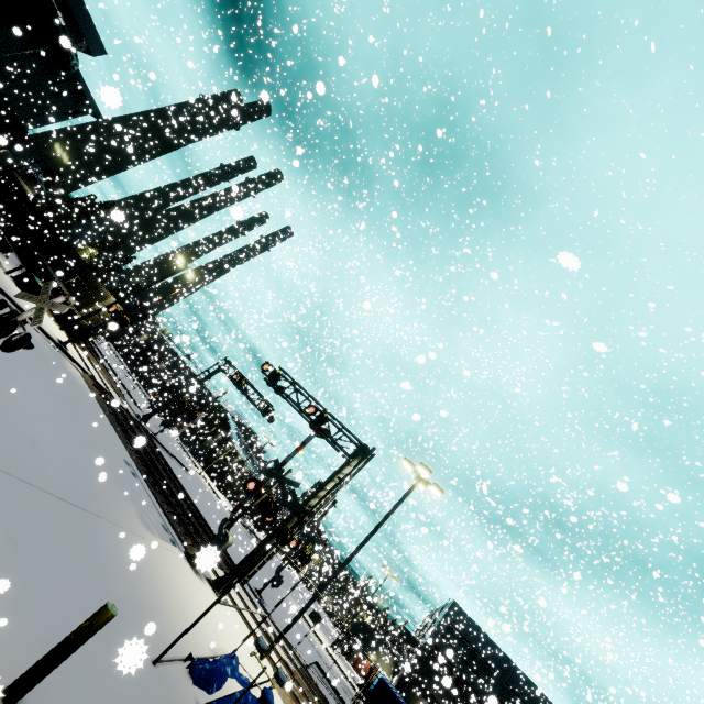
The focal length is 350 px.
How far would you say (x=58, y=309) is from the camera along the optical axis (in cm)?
546

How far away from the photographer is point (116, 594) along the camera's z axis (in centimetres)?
746

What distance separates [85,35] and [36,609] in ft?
81.3

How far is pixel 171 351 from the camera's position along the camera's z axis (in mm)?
66625

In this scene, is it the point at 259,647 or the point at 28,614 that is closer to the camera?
the point at 28,614

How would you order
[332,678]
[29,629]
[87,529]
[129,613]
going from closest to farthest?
[29,629]
[129,613]
[87,529]
[332,678]

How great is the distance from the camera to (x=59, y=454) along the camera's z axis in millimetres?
10695

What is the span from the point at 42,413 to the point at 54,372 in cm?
645

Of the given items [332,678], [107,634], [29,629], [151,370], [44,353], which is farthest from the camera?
[151,370]

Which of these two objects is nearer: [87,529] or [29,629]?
[29,629]

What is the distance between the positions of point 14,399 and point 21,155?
3006cm

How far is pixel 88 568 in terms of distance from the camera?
23.7ft

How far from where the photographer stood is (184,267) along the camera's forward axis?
28938 mm

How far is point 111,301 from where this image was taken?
28250mm

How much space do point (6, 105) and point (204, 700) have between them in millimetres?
39787

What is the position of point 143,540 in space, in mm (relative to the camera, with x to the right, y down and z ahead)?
(-6556, 5933, 11070)

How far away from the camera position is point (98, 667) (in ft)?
18.1

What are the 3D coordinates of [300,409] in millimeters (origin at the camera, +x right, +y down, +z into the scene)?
(-2806, 3168, 19312)

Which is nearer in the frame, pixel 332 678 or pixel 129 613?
pixel 129 613

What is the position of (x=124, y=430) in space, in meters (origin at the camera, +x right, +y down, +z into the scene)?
(-13.44, 4.65, 20.83)

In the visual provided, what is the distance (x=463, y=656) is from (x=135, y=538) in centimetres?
5145

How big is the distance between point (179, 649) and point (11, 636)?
16.6 ft

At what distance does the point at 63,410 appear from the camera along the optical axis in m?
14.0
